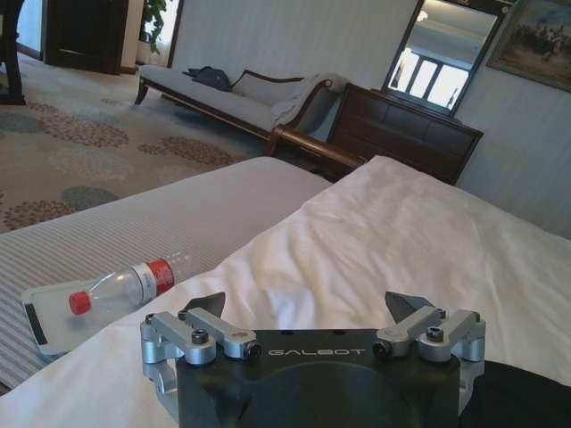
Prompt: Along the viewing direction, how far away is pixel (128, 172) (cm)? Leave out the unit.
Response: 200.5

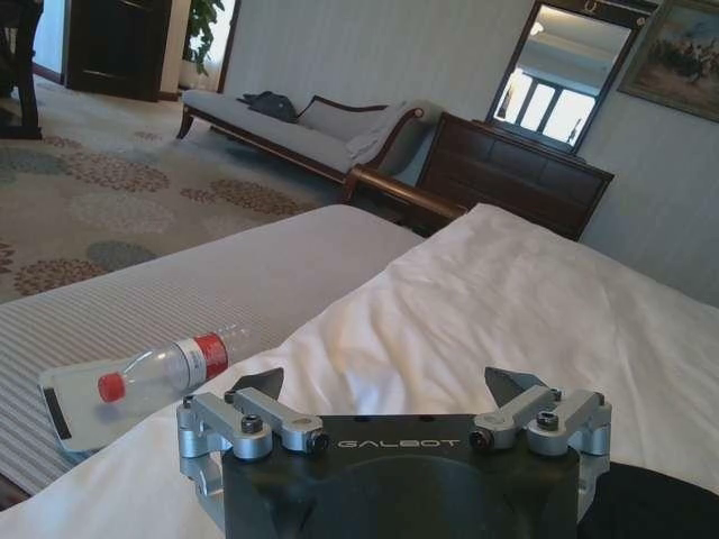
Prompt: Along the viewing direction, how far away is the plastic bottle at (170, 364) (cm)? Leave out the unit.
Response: 55.3

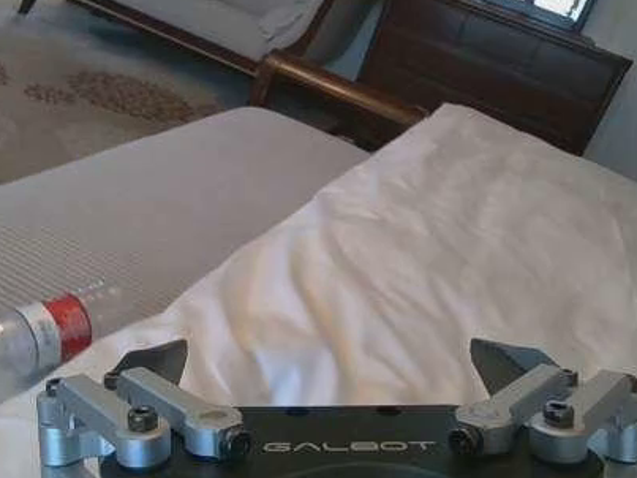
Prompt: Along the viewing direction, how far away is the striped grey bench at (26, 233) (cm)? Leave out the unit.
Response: 79.3

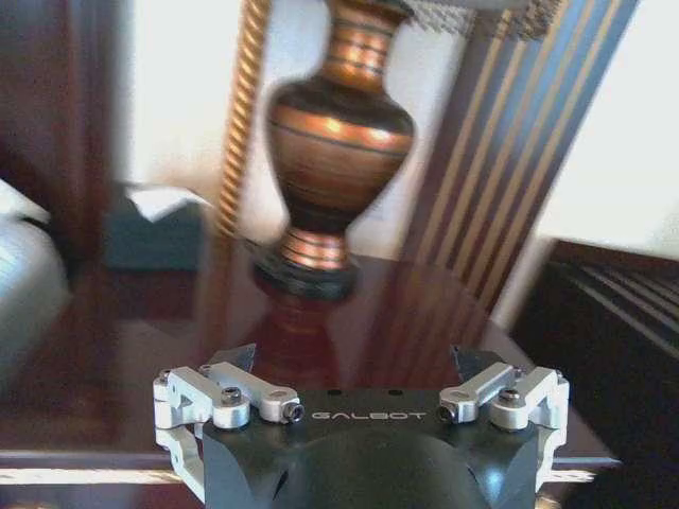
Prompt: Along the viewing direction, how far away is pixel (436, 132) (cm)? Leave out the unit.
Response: 80.1

